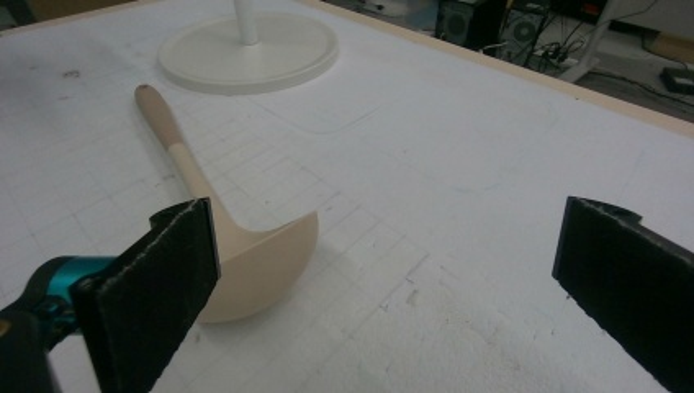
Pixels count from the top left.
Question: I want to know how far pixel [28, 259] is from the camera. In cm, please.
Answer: 21.4 centimeters

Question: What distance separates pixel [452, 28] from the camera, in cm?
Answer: 155.3 centimeters

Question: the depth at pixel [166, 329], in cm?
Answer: 6.8 centimeters

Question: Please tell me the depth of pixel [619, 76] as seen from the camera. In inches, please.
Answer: 67.8 inches

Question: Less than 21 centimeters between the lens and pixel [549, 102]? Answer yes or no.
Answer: no

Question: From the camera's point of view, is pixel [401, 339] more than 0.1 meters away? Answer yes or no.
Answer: yes

